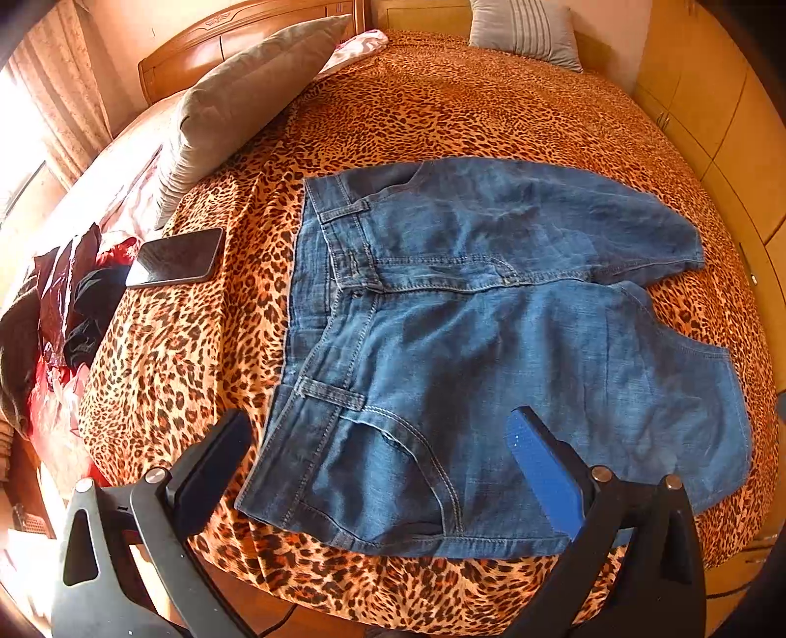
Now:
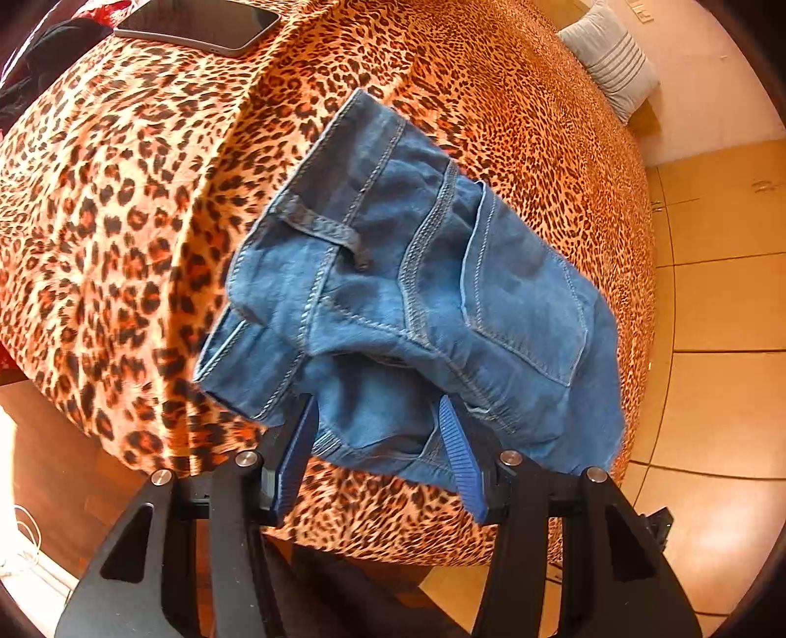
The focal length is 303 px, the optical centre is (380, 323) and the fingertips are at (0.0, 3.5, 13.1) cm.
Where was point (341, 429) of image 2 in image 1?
[351, 527]
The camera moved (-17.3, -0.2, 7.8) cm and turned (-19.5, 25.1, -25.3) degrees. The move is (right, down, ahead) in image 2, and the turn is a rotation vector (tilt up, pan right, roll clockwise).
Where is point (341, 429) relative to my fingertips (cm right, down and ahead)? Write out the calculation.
In image 1: (351, 527)
Lens distortion: too large to triangulate
Depth ≈ 15.1 cm
Right of the camera ≈ -2.1 cm
Down from the camera ≈ 5.6 cm
Offset = (right, down, depth) − fingertips = (-2.1, 5.6, 15.1) − (0.0, 3.5, 13.1) = (-2.1, 2.1, 2.0) cm
Between the fingers? no
